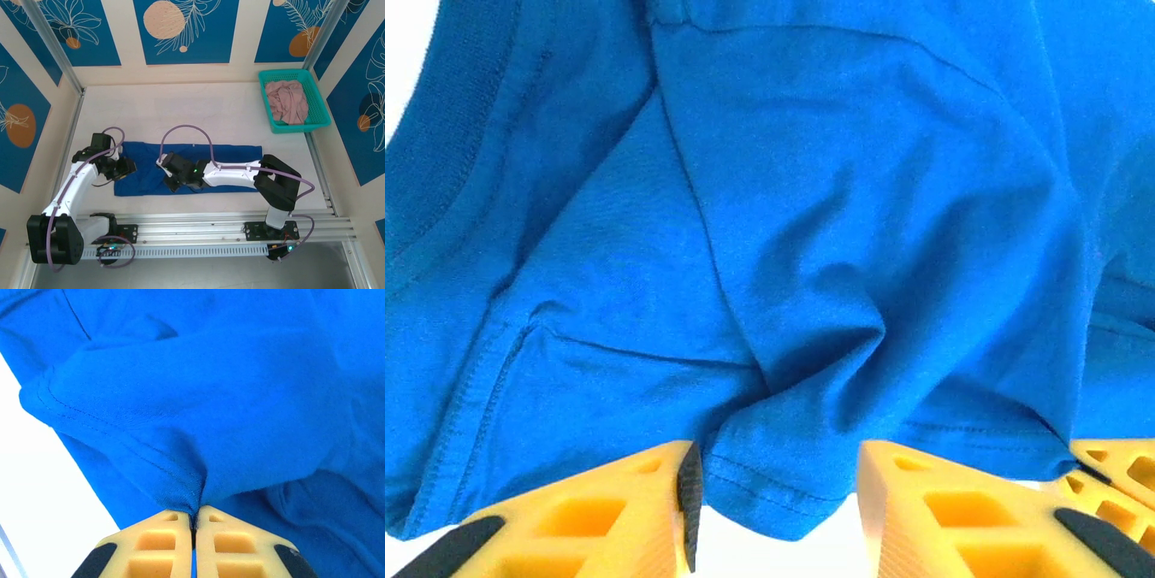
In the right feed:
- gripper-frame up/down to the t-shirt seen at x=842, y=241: 13 millimeters up
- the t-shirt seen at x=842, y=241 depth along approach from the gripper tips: 93 millimeters
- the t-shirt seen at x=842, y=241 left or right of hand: right
